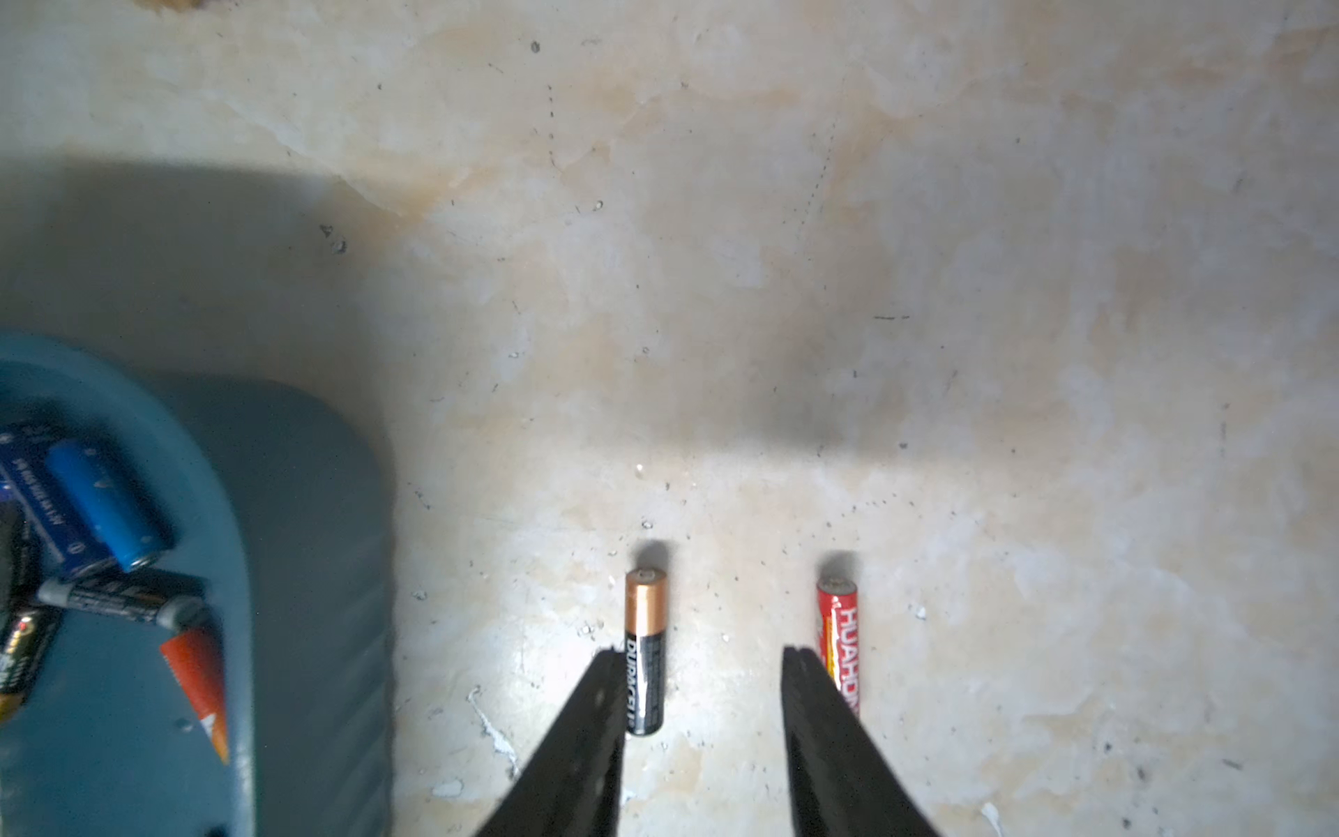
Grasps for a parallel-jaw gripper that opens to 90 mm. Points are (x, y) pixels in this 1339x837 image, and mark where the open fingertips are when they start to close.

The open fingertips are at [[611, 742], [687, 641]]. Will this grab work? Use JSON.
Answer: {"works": false, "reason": "slips"}

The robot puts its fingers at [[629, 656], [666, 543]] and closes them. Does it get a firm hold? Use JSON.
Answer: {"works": false, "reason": "finger_hits_object"}

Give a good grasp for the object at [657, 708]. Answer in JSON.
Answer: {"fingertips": [[596, 643], [699, 643]]}

